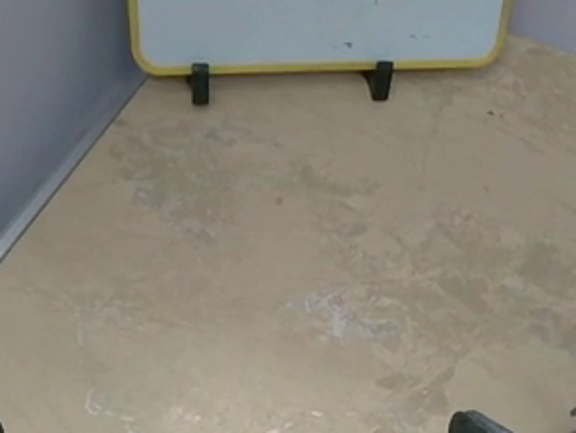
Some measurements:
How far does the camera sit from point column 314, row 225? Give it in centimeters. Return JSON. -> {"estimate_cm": 54.8}
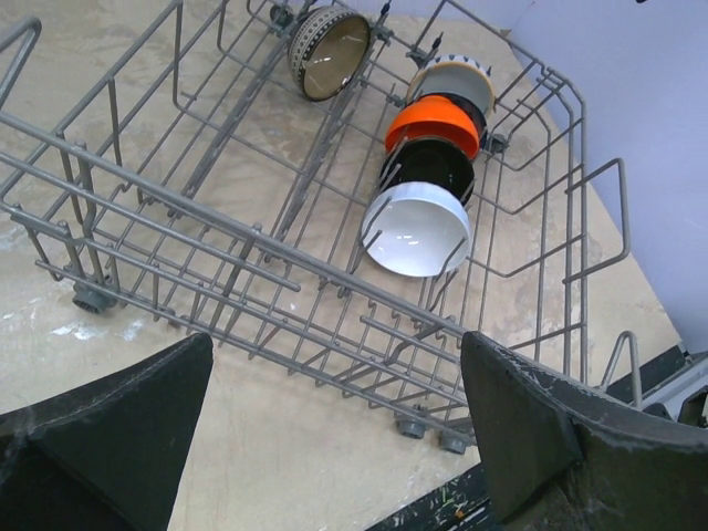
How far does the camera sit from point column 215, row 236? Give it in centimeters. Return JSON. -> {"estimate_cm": 46.4}
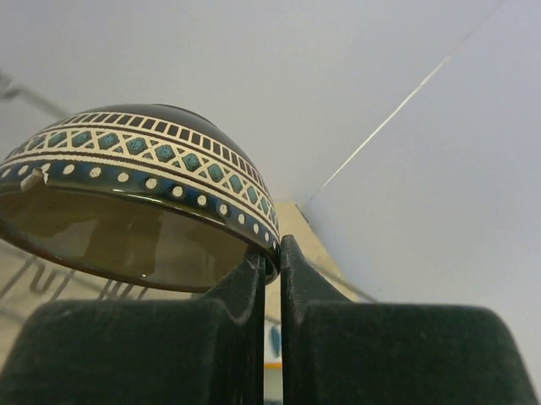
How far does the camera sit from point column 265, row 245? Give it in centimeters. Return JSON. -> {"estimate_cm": 11.6}
